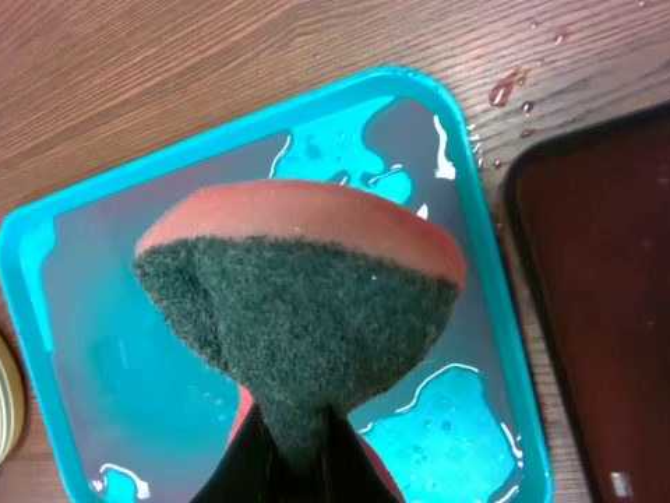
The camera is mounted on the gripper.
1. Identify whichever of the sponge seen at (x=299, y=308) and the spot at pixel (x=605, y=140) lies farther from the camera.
spot at pixel (x=605, y=140)
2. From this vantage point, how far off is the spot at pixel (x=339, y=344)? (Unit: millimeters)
76
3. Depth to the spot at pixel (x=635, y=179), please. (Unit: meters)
0.252
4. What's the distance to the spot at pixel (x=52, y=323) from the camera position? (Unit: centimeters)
39.5
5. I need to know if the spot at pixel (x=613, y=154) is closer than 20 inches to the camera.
yes
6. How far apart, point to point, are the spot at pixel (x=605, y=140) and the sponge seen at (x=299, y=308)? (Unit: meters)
0.242
